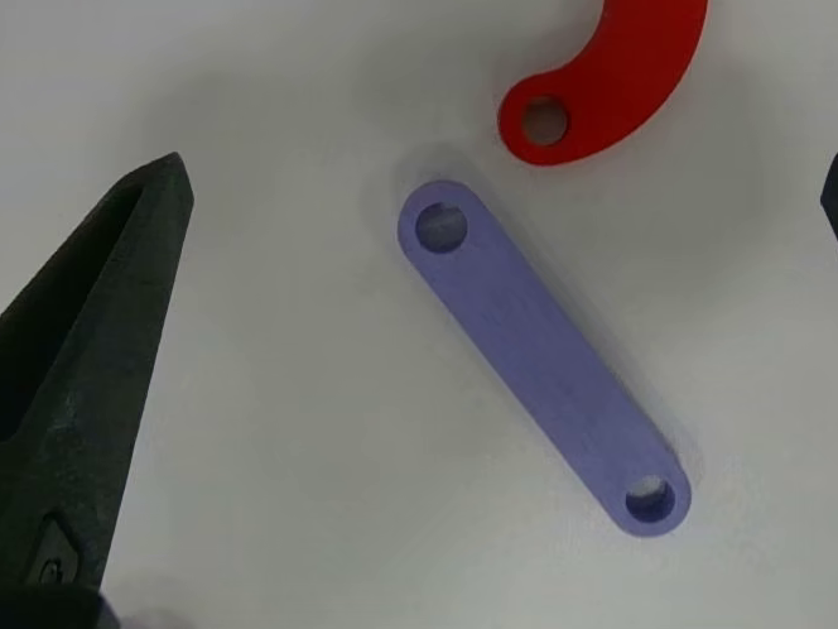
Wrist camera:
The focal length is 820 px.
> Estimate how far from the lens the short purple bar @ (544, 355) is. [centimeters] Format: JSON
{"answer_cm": 16}
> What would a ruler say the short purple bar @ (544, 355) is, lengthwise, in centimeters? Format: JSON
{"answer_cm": 9}
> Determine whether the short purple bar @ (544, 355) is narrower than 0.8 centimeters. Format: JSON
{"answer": false}
